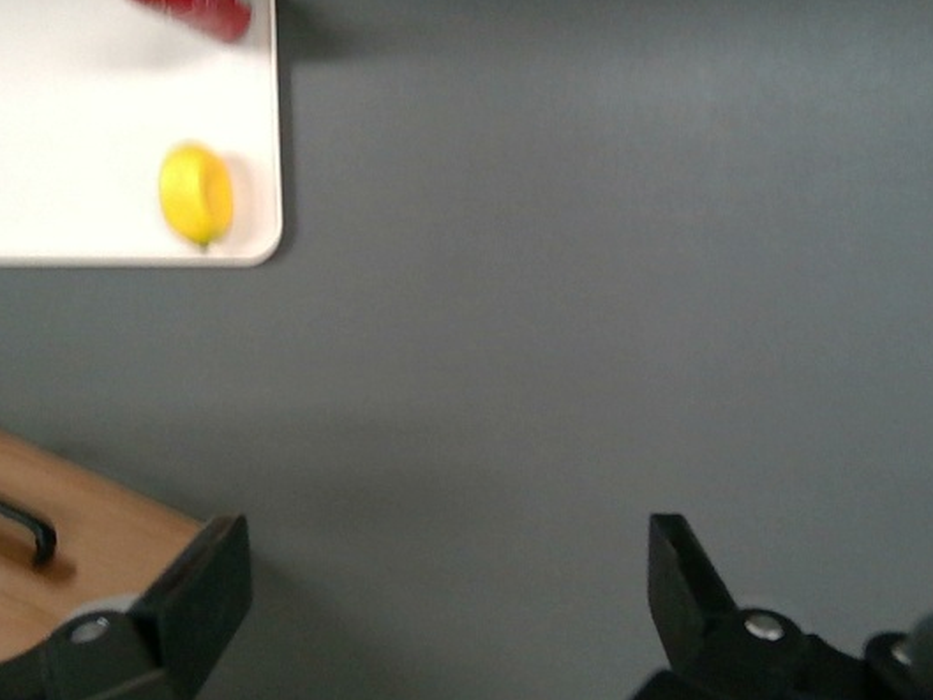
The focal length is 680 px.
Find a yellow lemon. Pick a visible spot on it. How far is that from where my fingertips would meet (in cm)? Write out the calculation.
Where the fingertips would meet: at (441, 527), depth ≈ 15.5 cm
Yellow lemon: at (196, 187), depth ≈ 52.8 cm
Forward = object depth - fingertip depth = 52.8 - 15.5 = 37.3 cm
Right of the fingertips ≈ -21.4 cm
Down from the fingertips ≈ -13.6 cm
Straight-line distance = sqrt(forward^2 + right^2 + down^2) = sqrt(37.3^2 + (-21.4)^2 + (-13.6)^2) = 45.1 cm
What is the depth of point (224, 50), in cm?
56.1
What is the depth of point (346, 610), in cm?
61.7
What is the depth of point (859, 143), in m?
0.531
